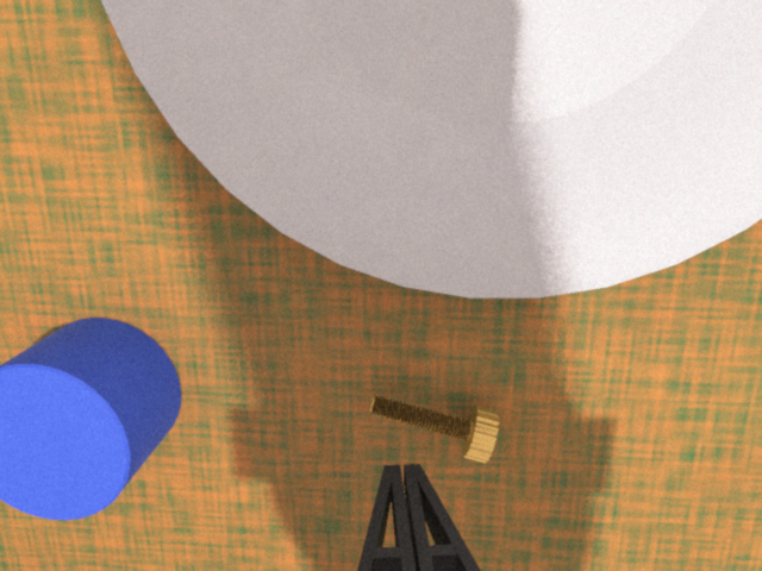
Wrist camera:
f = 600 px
Need to know: does aligning with the bolt at pixel (469,428) require a leftward move of the jaws?
Answer: No.
In the gripper frame, what's the up/down move from the current aim to the spot at (516,528)? (Unit: m) Number only. Use signs: + is up.
Answer: -0.055
Robot, is the cylinder at pixel (82,416) under 0.1 m from your finger tips?
Answer: Yes.
Am I, at my fingertips, closer than 0.1 m to the spot at (392,305)?
Answer: Yes.
I need to know whether the spot at (116,394) is less than 0.05 m from the hand's fingertips.
Answer: No.
does the gripper need to shift left to line up with the spot at (516,528)
Answer: No.
